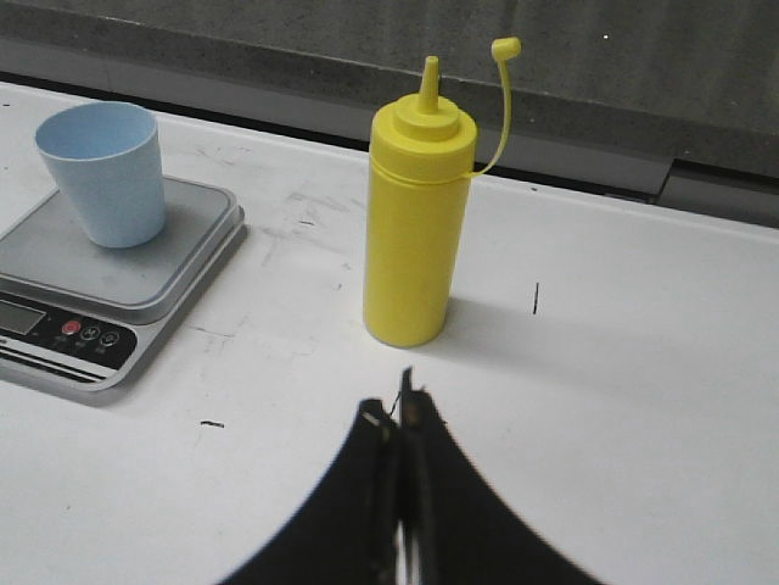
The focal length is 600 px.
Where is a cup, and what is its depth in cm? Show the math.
Location: (99, 146)
Opposite edges: (93, 103), (108, 246)
Span in the image = √((108 − 93)² + (246 − 103)²) = 144 px
True span ≈ 10.0 cm
Depth = focal length × true span / span in the image = 600 × 10.0 / 144 = 41.7 cm
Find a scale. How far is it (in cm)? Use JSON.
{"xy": [88, 310], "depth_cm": 41.1}
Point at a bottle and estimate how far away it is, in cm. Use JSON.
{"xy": [422, 137], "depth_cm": 32.9}
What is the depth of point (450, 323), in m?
0.456
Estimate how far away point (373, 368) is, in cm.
42.1
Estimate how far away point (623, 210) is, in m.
0.573
